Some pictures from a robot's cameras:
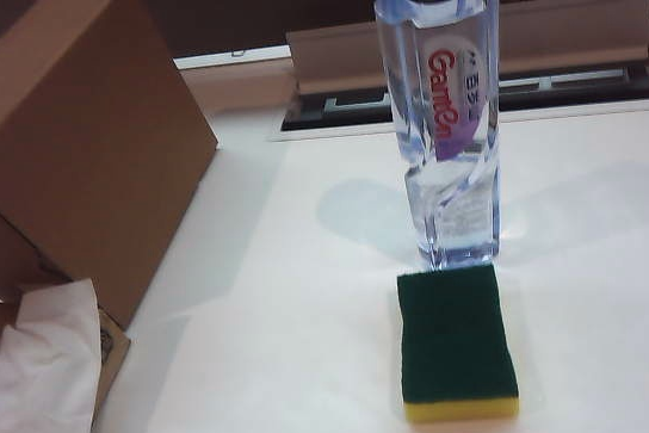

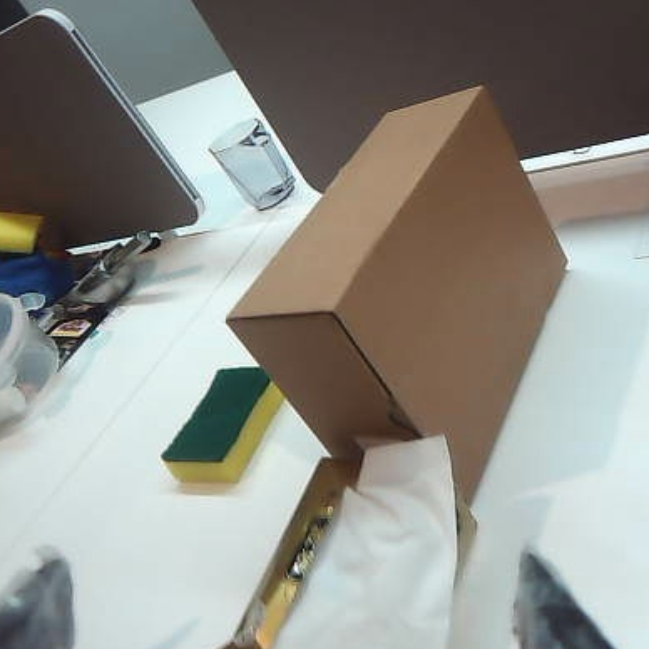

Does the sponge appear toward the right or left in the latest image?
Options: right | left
left

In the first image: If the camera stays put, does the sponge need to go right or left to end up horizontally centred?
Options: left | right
left

